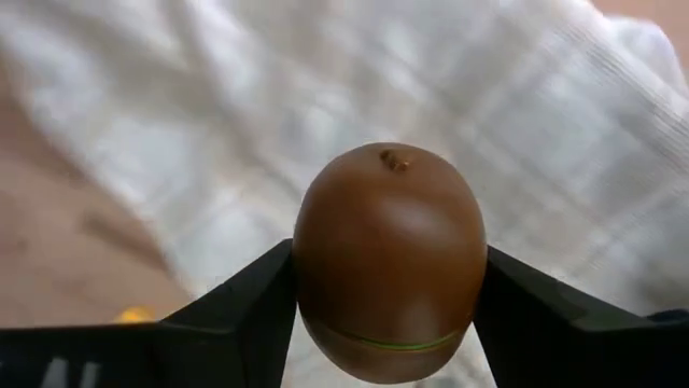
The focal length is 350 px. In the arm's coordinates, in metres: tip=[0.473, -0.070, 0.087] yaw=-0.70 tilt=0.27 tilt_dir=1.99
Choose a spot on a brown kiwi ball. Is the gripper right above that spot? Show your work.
Brown kiwi ball: at (389, 246)
Where the gripper would land: (384, 253)
Offset right in the image ≈ 0.006 m
Offset up in the image ≈ 0.017 m
Image right, in the arm's axes = (cos(yaw), sin(yaw)) = (cos(-0.70), sin(-0.70)) = (0.765, -0.644)
Image up, in the arm's axes = (-sin(yaw), cos(yaw)) = (0.644, 0.765)
Move = offset right × image right + offset up × image up = 0.006 × (0.765, -0.644) + 0.017 × (0.644, 0.765) = (0.016, 0.009) m
Goal = tip + move = (0.473, -0.070) + (0.016, 0.009) = (0.489, -0.061) m
Length of the move = √(0.016² + 0.009²) = 0.018 m
Lined up (within 0.02 m)? 0.018 < 0.02, so yes
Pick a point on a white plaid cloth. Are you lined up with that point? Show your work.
White plaid cloth: at (201, 97)
Where the gripper would land: (384, 253)
Offset right in the image ≈ -0.115 m
Offset up in the image ≈ 0.050 m
Image right, in the arm's axes = (cos(yaw), sin(yaw)) = (cos(-0.70), sin(-0.70)) = (0.765, -0.644)
Image up, in the arm's axes = (-sin(yaw), cos(yaw)) = (0.644, 0.765)
Move = offset right × image right + offset up × image up = -0.115 × (0.765, -0.644) + 0.050 × (0.644, 0.765) = (-0.056, 0.112) m
Goal = tip + move = (0.473, -0.070) + (-0.056, 0.112) = (0.417, 0.042) m
Length of the move = √((-0.056)² + 0.112²) = 0.125 m
Lined up (within 0.02 m)? 0.125 ≥ 0.02, so no
